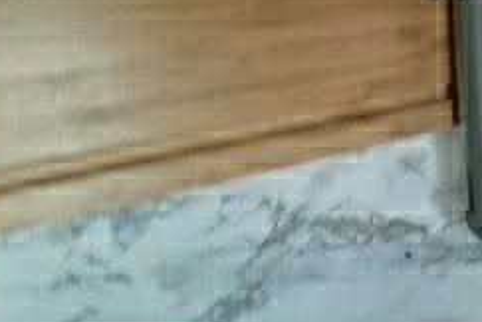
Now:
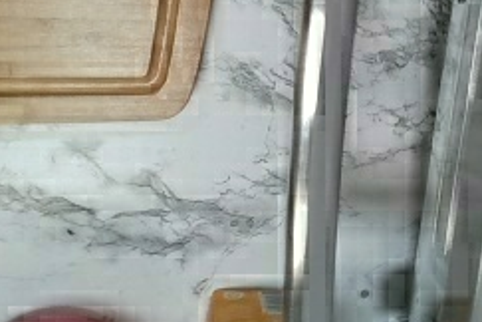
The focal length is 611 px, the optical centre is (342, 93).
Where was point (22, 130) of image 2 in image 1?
[363, 154]
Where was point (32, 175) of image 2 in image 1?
[373, 201]
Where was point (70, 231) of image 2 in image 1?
[407, 254]
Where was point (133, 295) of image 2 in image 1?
[461, 309]
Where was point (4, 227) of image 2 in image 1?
[352, 264]
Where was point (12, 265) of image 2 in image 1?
[360, 305]
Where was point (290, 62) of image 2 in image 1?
out of view
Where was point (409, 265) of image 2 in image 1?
out of view
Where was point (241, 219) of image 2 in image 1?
out of view
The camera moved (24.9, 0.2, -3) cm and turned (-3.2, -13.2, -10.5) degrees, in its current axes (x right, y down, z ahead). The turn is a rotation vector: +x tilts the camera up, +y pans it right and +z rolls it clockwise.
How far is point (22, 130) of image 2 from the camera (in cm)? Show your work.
Match in image 1: (363, 154)
Lens distortion: small
With the camera's turn undone = (363, 154) rotated by (3.2, 13.2, 10.5) degrees = (498, 137)
Parallax in x = 498 − 22 = 476 px
Pixels from centre = 498 − 342 = 156 px
Depth = (focal length × move right − pixels from centre × move ahead) / parallax = (611 × 24.9 − 156 × (-3)) / 476 = (15213.9 − (-468)) / 476 = 15681.9 / 476 = 32.9 cm
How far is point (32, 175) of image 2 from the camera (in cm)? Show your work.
Match in image 1: (373, 201)
Lens distortion: small
With the camera's turn undone = (373, 201) rotated by (3.2, 13.2, 10.5) degrees = (499, 186)
Parallax in x = 499 − 32 = 467 px
Pixels from centre = 499 − 342 = 157 px
Depth = (focal length × move right − pixels from centre × move ahead) / parallax = (611 × 24.9 − 157 × (-3)) / 467 = (15213.9 − (-471)) / 467 = 15684.9 / 467 = 33.6 cm
